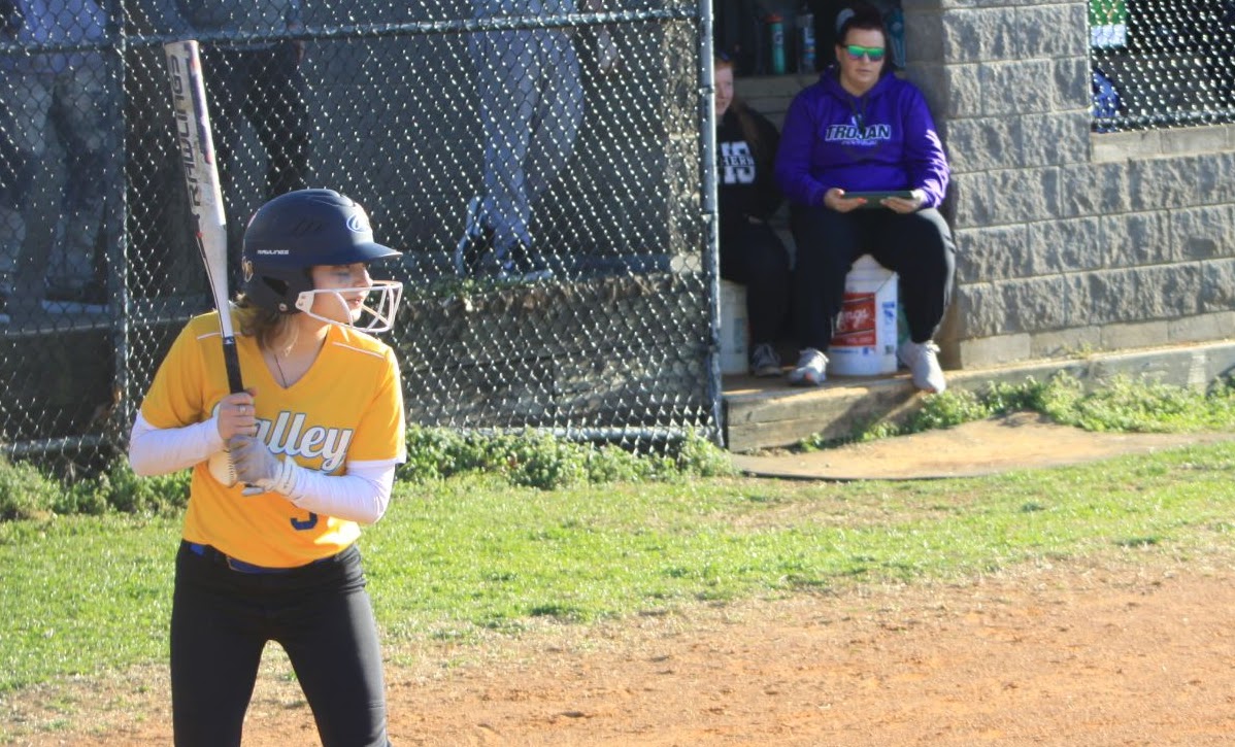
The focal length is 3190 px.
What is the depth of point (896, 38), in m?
20.00
